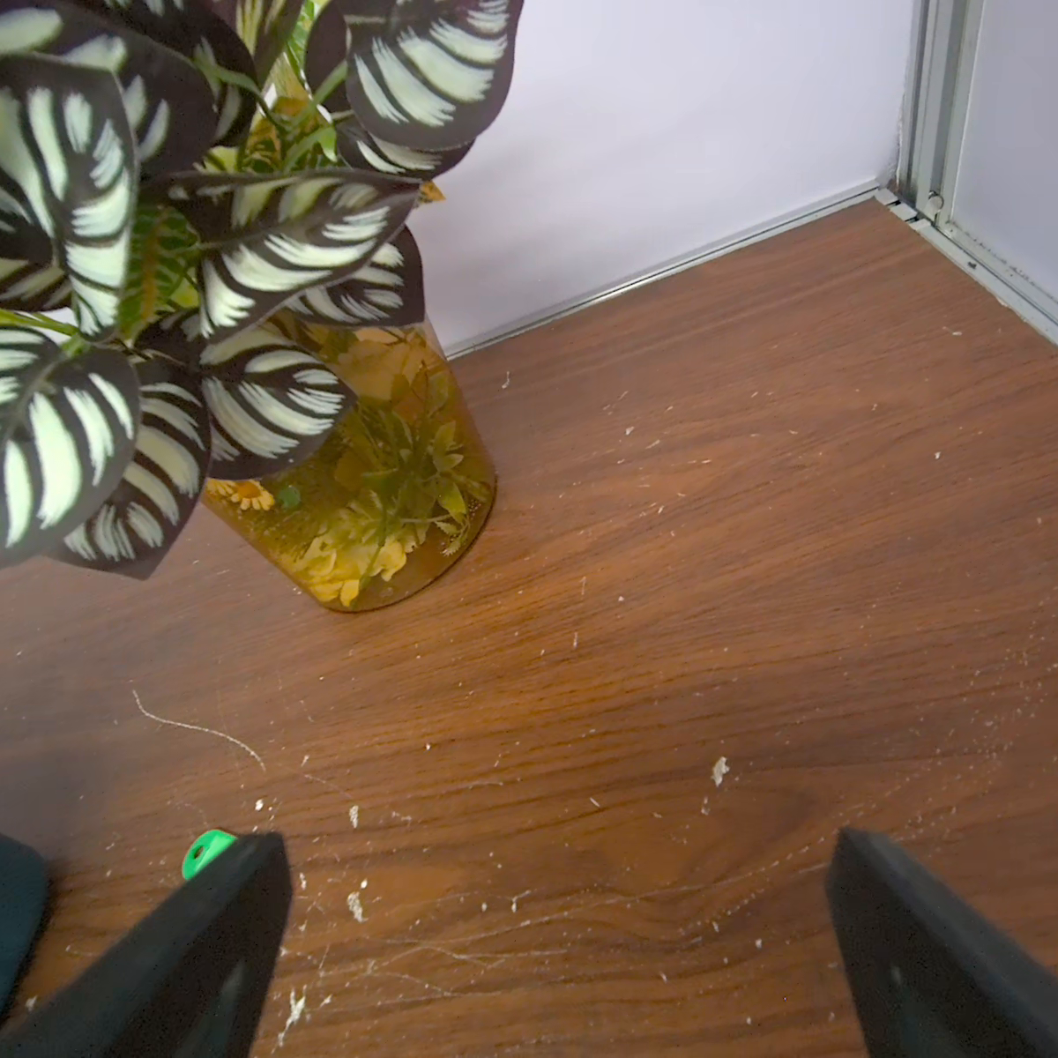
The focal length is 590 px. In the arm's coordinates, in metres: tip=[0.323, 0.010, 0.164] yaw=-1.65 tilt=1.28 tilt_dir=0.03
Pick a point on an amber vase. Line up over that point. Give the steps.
Amber vase: at (376, 512)
Going straight down, the gripper lands at: (696, 1030)
Error right in the picture ≈ -0.122 m
Error up in the picture ≈ 0.203 m
Picture right, in the arm's axes = (cos(yaw), sin(yaw)) = (cos(-1.65), sin(-1.65)) = (-0.079, -0.997)
Picture up, in the arm's axes = (-sin(yaw), cos(yaw)) = (0.997, -0.079)
Move = error right · picture right + error up · picture up = -0.122 · (-0.079, -0.997) + 0.203 · (0.997, -0.079) = (0.212, 0.106) m
Goal = tip + move = (0.323, 0.010) + (0.212, 0.106) = (0.535, 0.116) m
Length of the move = √(0.212² + 0.106²) = 0.237 m
Lined up before the move (within 0.02 m)? 0.237 ≥ 0.02, so no
